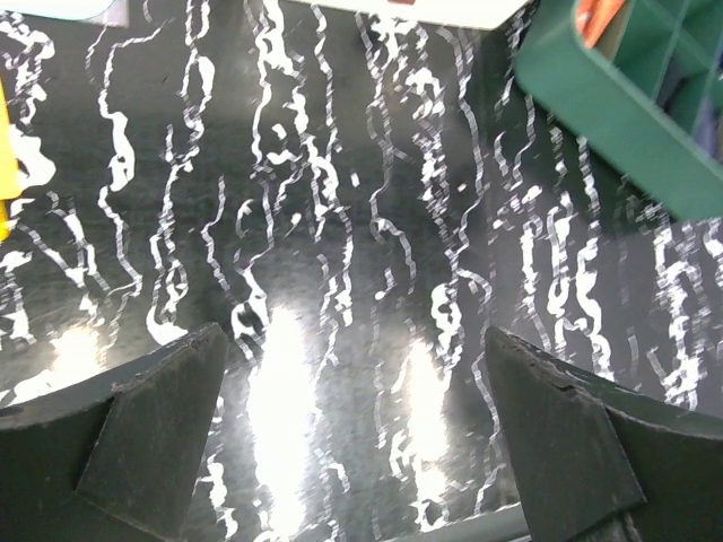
between pixel (249, 25) and pixel (700, 305) which is further from camera Answer: pixel (700, 305)
closer one? pixel (627, 282) / pixel (470, 162) Answer: pixel (470, 162)
Which one is farther, camera-wise: pixel (262, 285) or pixel (133, 518)? Answer: pixel (262, 285)
For the log: distance between pixel (101, 94) and pixel (133, 518)? In mm, please. Answer: 296 mm
Report the point-to-point distance between pixel (627, 282) and pixel (470, 162). In mm, please. Answer: 226 mm
In this image, is pixel (101, 94) over 200 mm away from the camera? Write 1 for yes and 0 for no. Answer: 1
